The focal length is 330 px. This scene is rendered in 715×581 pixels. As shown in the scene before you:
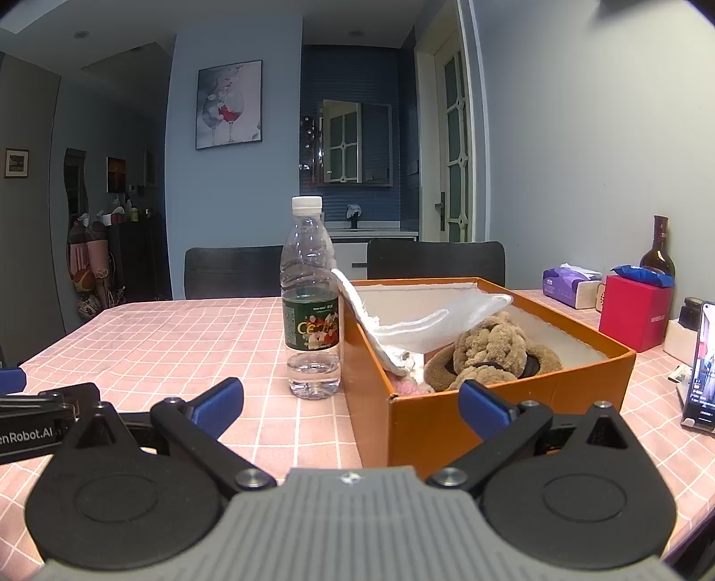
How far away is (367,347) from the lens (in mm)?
223

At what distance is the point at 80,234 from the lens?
2174mm

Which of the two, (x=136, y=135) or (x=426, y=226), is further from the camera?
(x=136, y=135)

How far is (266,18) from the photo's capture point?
5.107 feet

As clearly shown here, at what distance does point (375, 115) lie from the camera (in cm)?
231.7

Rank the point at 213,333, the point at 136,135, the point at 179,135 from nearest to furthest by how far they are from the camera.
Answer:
the point at 213,333, the point at 179,135, the point at 136,135

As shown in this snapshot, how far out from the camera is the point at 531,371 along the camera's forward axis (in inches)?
10.06

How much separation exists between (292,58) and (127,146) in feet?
7.541

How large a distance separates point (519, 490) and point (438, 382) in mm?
254

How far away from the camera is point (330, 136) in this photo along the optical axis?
2.331 m

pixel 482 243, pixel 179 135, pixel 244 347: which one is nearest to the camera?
pixel 244 347

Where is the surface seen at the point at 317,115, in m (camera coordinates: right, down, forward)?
(-0.270, -1.410, 2.257)

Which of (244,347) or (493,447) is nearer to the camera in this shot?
(493,447)

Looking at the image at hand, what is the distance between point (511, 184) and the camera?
3.504 ft

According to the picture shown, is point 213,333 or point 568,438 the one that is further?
point 213,333

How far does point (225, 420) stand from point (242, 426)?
0.704 feet

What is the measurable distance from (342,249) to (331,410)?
6.082ft

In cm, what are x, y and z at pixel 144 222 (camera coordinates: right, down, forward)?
(-210.6, -80.9, 285.2)

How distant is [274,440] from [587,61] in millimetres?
1050

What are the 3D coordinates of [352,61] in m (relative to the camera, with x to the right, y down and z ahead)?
(-0.010, -1.888, 2.149)

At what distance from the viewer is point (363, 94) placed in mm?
2249

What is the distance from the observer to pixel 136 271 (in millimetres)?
2710

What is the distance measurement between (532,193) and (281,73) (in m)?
1.663
